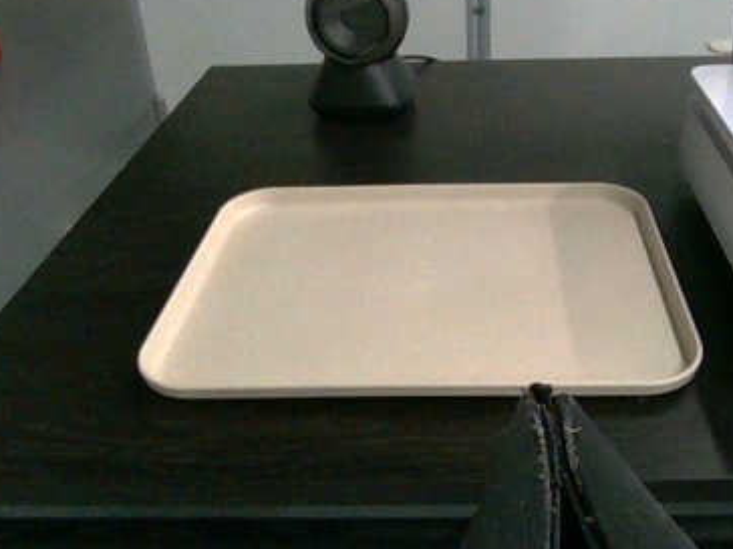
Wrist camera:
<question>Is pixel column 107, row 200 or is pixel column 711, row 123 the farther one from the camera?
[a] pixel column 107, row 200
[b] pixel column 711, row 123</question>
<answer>a</answer>
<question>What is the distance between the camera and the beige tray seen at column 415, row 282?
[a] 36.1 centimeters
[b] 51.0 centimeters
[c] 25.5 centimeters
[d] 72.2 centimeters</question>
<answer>b</answer>
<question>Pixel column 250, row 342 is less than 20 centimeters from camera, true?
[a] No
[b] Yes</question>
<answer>a</answer>
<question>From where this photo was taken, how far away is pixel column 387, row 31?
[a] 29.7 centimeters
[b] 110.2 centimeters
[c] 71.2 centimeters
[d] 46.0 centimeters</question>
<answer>c</answer>
